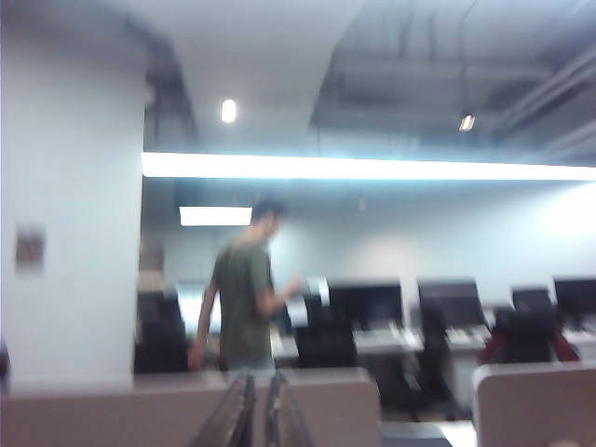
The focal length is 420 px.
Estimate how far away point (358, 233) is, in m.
5.190
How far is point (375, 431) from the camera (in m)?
0.794
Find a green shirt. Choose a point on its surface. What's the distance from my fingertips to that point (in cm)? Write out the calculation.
Where the fingertips would meet: at (263, 387), depth ~ 9.6 cm
Green shirt: at (243, 265), depth ~ 234.6 cm
Forward = object depth - fingertip depth = 234.6 - 9.6 = 225.0 cm
Right of the fingertips ~ -32.3 cm
Down from the fingertips ~ 20.5 cm
Distance = sqrt(forward**2 + right**2 + down**2) = sqrt(225.0**2 + (-32.3)**2 + 20.5**2) = 228.2 cm
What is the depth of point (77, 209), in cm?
222.4
